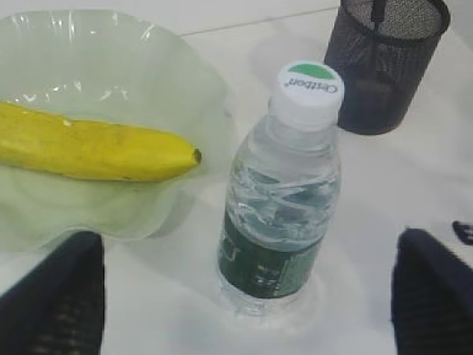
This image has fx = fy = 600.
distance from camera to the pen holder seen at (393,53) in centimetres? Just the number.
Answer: 44.1
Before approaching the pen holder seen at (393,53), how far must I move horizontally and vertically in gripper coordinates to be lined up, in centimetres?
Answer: right 10.8, down 4.4
